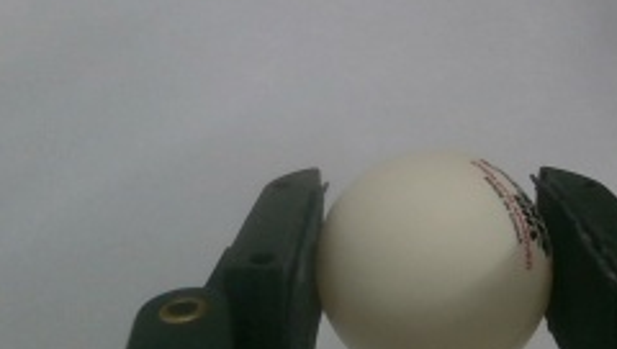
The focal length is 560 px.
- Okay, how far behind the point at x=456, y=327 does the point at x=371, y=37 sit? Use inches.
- 7.3 inches
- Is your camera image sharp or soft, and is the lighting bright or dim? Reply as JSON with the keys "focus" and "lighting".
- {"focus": "soft", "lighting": "dim"}
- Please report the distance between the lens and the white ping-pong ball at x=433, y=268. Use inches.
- 2.7 inches
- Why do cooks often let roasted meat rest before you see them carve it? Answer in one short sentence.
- Resting helps the meat keep more of its juices when it is cut.
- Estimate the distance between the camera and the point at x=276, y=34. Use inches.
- 9.6 inches
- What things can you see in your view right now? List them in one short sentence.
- I can see a rounded off-white object with red and black printing, and the two dark fingers of my gripper.
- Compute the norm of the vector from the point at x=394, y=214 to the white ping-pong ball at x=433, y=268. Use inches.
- 0.4 inches
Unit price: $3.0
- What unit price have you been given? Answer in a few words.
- 3.0 dollars
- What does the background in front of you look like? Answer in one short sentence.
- It is a plain, pale grey background with no clear pattern.
